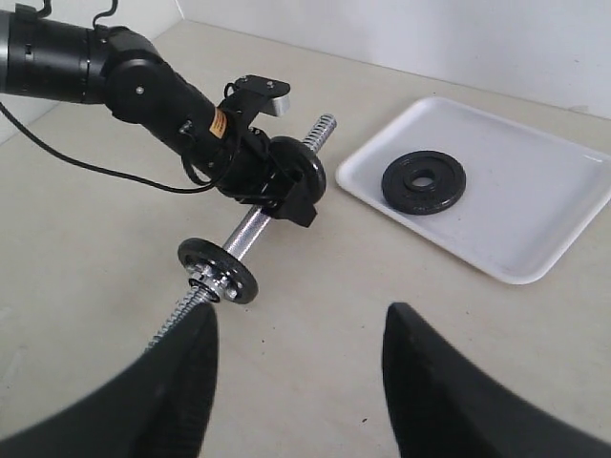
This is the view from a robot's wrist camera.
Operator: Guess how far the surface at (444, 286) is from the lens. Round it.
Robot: 46 centimetres
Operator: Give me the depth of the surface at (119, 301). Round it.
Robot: 54 centimetres
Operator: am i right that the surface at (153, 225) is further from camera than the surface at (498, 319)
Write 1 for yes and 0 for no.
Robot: 1
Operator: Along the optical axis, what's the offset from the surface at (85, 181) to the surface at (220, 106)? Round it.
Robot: -28 centimetres
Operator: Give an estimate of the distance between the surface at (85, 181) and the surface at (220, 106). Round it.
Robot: 38 centimetres
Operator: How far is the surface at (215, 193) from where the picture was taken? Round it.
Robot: 64 centimetres
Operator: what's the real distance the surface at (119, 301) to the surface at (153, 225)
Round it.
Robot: 11 centimetres
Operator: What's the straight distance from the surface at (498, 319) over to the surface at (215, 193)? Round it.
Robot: 38 centimetres
